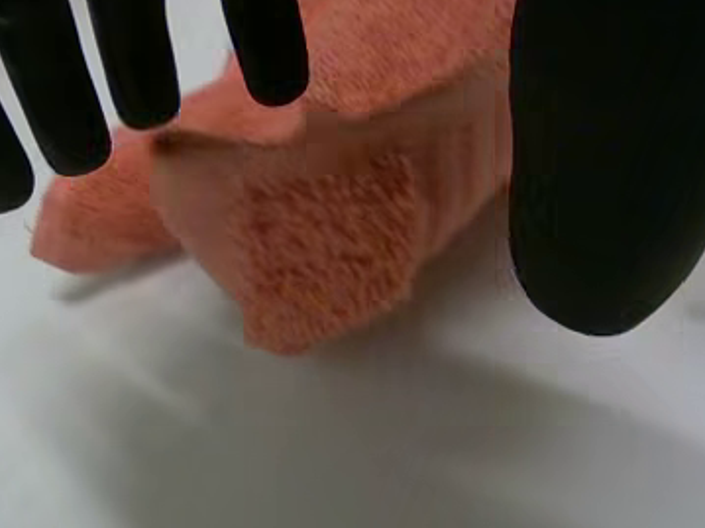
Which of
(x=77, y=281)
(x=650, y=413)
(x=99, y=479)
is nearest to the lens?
(x=650, y=413)

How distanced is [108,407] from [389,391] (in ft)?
0.265

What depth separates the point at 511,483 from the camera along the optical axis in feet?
0.518

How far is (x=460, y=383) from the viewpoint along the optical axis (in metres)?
0.179

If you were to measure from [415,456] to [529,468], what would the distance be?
2.4cm

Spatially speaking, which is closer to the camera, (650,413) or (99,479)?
(650,413)

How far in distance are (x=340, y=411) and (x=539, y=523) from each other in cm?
5.2

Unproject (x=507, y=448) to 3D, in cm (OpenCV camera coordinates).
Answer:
(3.1, 3.8, 16.4)

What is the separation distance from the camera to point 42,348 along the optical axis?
0.236 metres

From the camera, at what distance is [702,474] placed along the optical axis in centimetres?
14.7

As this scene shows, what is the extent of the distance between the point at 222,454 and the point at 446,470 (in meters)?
0.054

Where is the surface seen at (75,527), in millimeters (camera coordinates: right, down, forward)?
(-69, 66, 184)

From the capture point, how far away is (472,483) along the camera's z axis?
0.160m

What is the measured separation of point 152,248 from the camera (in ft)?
0.819

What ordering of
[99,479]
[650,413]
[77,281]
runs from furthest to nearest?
[77,281]
[99,479]
[650,413]

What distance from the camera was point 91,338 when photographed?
0.757 feet

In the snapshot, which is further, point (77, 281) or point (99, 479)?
point (77, 281)

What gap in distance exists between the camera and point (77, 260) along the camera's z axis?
0.251 m

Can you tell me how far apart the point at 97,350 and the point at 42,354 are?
0.90 inches

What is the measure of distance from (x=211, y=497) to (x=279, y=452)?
0.019 meters

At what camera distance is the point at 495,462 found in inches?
6.38

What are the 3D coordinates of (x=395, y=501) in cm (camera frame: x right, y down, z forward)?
(0.9, 4.9, 16.2)
